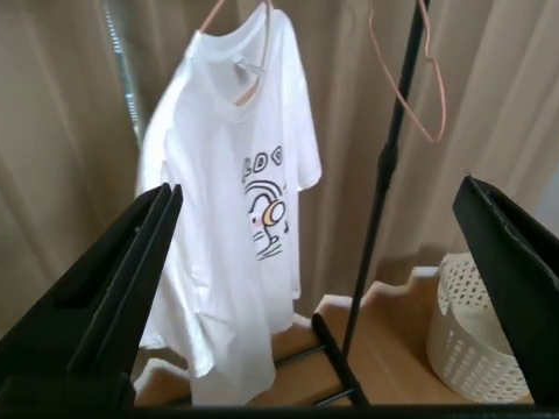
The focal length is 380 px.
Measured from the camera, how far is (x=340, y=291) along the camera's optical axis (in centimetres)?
140.5

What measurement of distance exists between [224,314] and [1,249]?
1.644ft

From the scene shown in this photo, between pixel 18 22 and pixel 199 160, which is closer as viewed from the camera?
pixel 199 160

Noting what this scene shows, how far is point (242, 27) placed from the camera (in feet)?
1.590

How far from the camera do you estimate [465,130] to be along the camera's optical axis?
1031mm

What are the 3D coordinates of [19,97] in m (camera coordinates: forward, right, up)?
(0.585, -0.396, 0.171)

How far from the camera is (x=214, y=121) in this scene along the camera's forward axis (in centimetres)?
44.7

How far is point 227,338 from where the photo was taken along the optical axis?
23.25 inches

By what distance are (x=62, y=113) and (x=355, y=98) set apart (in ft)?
2.025

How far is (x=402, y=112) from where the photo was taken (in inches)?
24.84

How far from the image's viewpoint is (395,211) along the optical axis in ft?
4.052

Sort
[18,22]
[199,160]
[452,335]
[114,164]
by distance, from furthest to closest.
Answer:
[452,335] → [114,164] → [18,22] → [199,160]

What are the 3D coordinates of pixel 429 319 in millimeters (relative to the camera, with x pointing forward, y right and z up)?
(1385, 553, -407)

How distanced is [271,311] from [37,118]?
2.025 feet

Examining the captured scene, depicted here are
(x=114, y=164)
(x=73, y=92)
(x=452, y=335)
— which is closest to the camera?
(x=73, y=92)

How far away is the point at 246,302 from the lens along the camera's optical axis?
672 mm

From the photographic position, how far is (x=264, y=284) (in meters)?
0.836

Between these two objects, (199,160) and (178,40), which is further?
(178,40)

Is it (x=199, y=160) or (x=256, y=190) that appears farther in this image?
(x=256, y=190)

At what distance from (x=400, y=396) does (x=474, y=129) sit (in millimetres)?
834

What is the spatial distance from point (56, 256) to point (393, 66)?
0.825m

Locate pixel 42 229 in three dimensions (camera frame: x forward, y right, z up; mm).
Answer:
(733, -453, -39)

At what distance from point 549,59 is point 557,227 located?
29.23 inches
